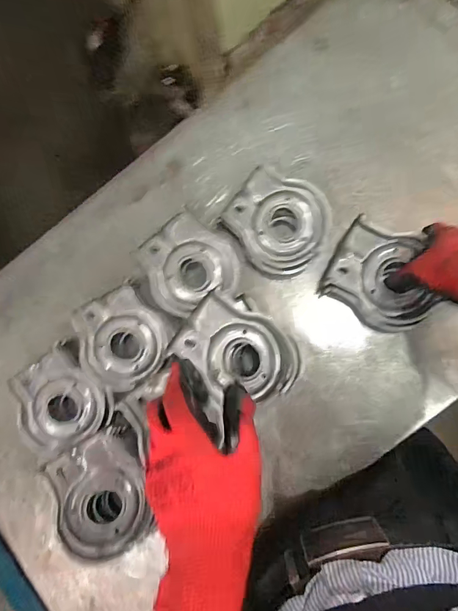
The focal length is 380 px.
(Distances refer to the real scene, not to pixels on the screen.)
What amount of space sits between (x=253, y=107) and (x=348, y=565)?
1.745 ft

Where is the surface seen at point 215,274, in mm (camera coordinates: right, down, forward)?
(-16, -38, 476)

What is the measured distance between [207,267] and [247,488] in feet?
0.92

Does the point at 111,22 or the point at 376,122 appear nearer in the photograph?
the point at 376,122

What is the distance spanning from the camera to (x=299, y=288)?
47.8cm

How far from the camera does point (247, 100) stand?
52.8 cm

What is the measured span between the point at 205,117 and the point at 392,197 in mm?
279

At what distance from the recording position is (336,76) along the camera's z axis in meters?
0.53

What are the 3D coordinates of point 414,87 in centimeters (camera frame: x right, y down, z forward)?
(24.8, -29.1, 50.9)

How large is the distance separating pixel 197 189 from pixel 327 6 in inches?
12.37

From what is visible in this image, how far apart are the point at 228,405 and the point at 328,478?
0.23 meters

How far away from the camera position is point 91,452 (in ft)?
1.49

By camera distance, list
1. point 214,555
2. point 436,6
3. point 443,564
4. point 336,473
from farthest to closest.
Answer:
point 436,6 → point 336,473 → point 443,564 → point 214,555

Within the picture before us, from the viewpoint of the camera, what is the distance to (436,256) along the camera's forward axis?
1.238 ft

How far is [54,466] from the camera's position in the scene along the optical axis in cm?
42.9

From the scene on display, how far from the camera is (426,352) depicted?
0.47 metres

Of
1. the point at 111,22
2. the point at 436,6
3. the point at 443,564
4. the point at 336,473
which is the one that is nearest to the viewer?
the point at 443,564

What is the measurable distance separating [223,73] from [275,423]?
0.52m

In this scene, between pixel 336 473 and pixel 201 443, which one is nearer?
pixel 201 443

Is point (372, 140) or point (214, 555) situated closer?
point (214, 555)

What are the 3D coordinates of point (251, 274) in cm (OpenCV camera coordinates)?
(2.8, -3.9, 48.1)

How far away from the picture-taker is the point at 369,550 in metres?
0.30

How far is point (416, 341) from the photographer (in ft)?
1.54
